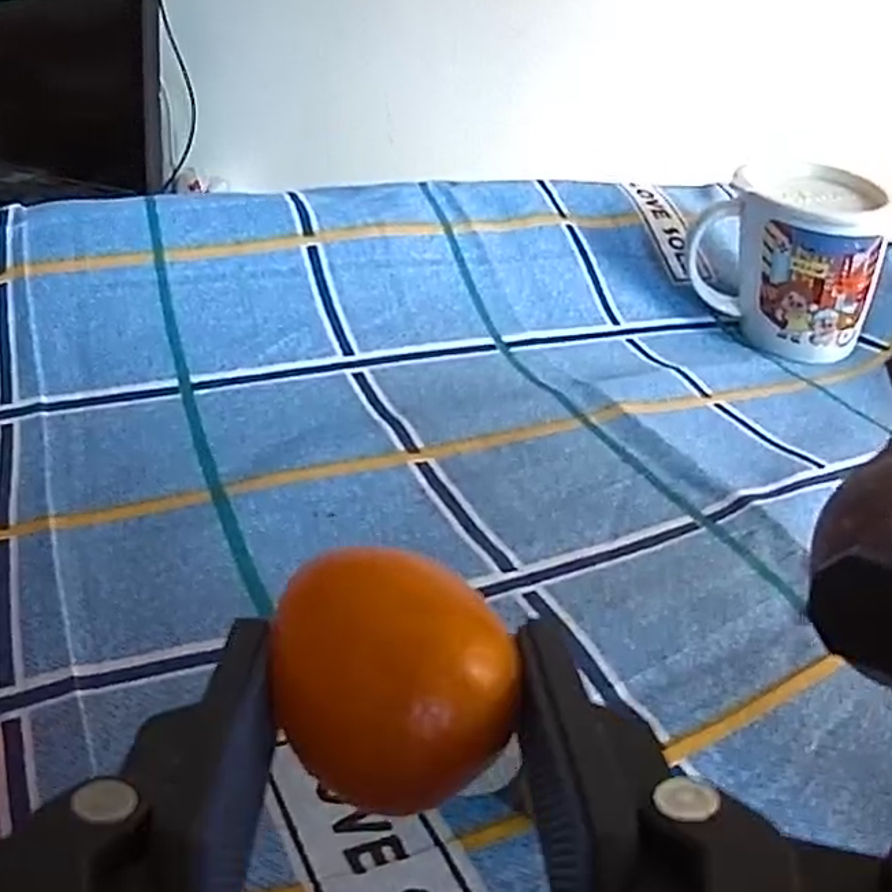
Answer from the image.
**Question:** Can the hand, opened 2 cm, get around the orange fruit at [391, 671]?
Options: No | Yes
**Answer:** No

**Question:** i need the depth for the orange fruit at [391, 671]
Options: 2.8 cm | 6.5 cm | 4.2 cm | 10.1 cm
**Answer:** 10.1 cm

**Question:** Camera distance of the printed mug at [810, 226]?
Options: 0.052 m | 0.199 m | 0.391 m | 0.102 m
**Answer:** 0.391 m

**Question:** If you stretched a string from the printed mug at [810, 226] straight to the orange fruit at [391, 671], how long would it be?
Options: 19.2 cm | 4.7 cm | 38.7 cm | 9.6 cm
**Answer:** 38.7 cm

